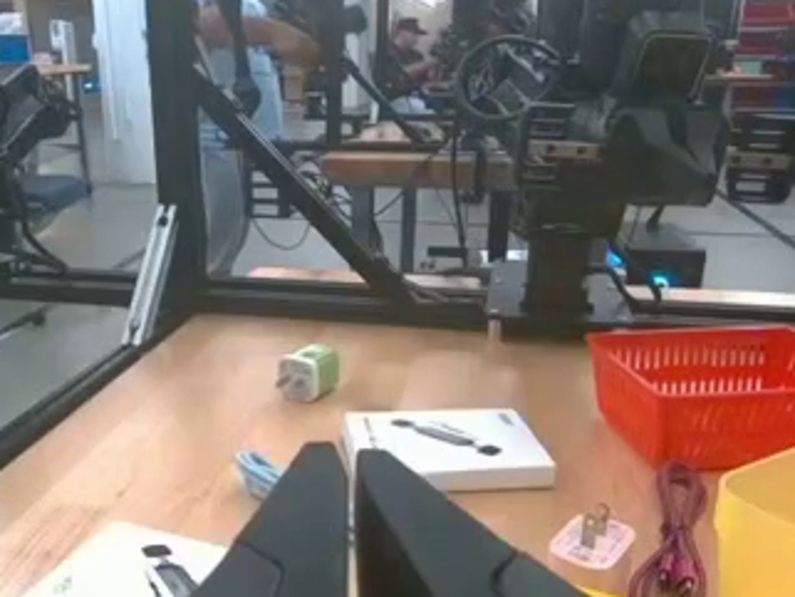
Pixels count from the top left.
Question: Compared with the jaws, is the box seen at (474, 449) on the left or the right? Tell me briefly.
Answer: Should be right.

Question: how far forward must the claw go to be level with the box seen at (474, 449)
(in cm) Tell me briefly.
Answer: That'd be 35.3 centimeters.

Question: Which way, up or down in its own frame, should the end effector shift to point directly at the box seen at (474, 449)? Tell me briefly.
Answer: Go down.

